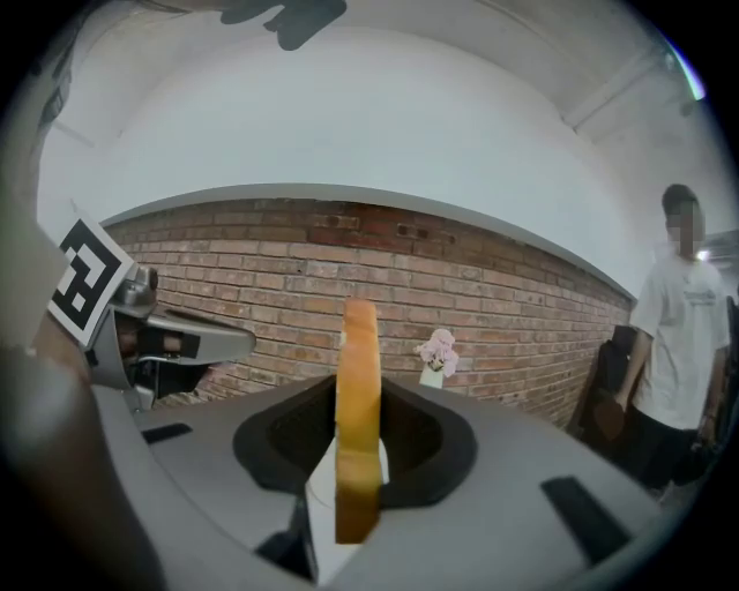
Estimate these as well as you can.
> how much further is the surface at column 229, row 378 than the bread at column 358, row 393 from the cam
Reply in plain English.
Behind the bread at column 358, row 393, at a greater camera distance, sits the surface at column 229, row 378, by 44.3 cm.
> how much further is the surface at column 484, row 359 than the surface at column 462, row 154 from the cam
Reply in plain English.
Behind the surface at column 462, row 154, at a greater camera distance, sits the surface at column 484, row 359, by 14.4 cm.
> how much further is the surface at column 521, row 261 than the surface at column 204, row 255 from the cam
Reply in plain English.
Behind the surface at column 204, row 255, at a greater camera distance, sits the surface at column 521, row 261, by 8.8 cm.
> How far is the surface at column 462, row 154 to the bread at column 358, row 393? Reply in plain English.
The vector from the surface at column 462, row 154 to the bread at column 358, row 393 has a length of 72.1 cm.
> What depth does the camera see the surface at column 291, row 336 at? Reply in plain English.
The surface at column 291, row 336 has a depth from the camera of 54.8 cm.
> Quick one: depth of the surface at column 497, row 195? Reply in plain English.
The z-distance from the camera to the surface at column 497, row 195 is 46.0 cm.
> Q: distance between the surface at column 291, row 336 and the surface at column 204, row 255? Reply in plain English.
The straight-line distance between the surface at column 291, row 336 and the surface at column 204, row 255 is 47.1 cm.
